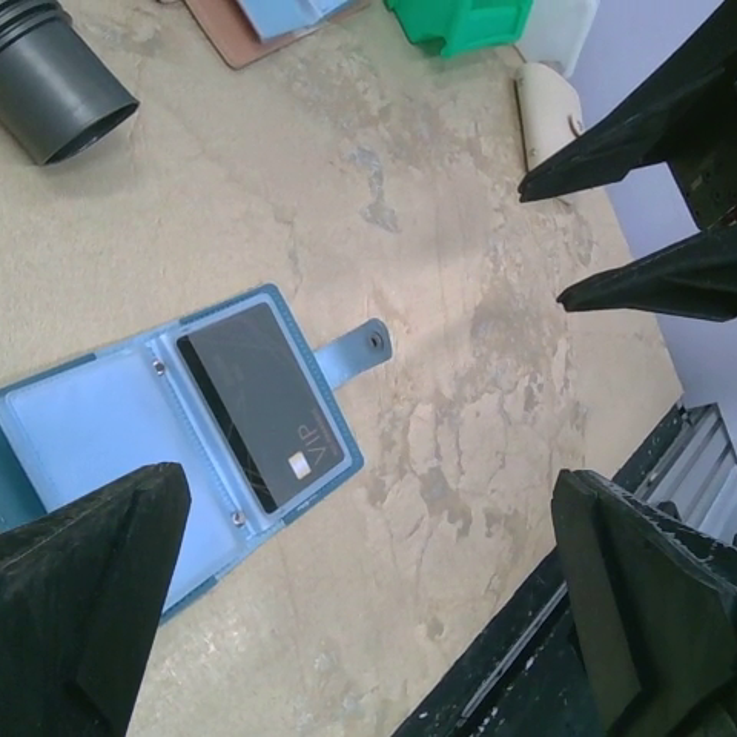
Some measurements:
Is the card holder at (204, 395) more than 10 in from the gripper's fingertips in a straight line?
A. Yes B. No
B
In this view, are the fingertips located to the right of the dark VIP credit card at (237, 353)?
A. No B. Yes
B
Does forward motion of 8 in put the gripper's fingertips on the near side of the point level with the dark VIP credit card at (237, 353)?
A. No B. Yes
A
